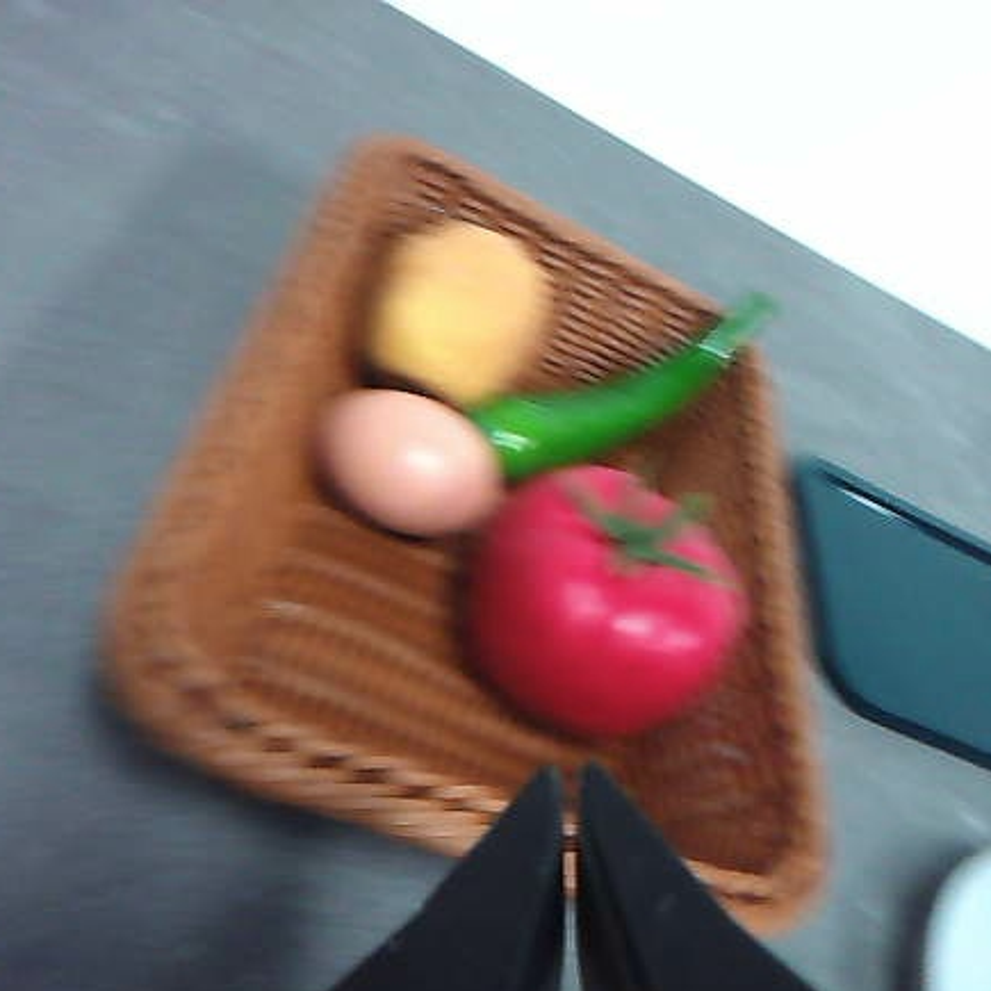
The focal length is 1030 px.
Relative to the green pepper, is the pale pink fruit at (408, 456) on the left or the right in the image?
Left
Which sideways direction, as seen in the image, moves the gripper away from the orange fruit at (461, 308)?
Right
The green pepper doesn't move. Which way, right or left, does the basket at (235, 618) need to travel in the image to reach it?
Right
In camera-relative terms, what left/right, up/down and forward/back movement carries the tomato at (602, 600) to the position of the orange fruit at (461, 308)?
Left 47 millimeters / up 97 millimeters / forward 68 millimeters
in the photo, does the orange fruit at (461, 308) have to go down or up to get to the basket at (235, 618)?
Down
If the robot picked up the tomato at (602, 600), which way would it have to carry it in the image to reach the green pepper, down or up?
Up
